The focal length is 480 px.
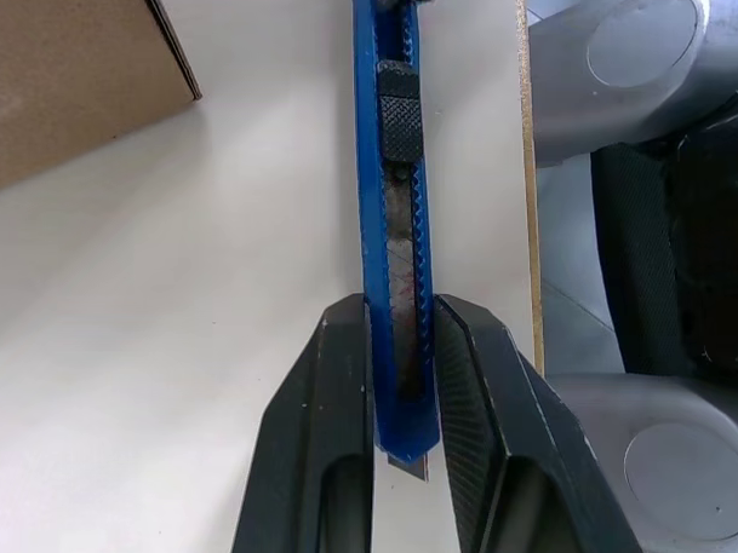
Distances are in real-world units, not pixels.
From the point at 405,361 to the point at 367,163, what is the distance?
1.62 inches

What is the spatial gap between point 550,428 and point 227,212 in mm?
85

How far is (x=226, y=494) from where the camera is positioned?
10.8cm

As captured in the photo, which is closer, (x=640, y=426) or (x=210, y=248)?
(x=210, y=248)

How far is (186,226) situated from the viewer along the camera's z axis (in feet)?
0.368

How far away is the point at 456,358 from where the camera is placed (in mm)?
78

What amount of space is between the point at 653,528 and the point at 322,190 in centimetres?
25.9

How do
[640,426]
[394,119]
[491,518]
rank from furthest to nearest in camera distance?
[640,426]
[394,119]
[491,518]

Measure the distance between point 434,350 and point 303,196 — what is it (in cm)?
5.0

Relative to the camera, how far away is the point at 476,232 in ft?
0.387

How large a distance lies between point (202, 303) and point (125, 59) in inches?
2.07

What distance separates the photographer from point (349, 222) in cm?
11.5

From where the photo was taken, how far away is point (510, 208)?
11.9 cm

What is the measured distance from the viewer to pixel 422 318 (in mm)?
96

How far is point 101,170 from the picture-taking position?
0.367ft

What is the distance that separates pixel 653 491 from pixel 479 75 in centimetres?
24.1

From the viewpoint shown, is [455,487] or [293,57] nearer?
[455,487]

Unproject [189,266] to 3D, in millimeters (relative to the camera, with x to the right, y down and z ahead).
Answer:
(-42, -2, 111)

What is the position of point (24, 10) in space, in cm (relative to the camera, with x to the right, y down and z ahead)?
(-4.8, -3.7, 6.6)

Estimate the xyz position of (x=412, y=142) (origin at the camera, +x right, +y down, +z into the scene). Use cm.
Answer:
(0.9, -2.8, 9.9)

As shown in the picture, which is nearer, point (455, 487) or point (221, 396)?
point (455, 487)

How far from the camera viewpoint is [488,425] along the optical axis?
6.2cm

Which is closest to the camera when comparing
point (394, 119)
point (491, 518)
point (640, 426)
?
point (491, 518)
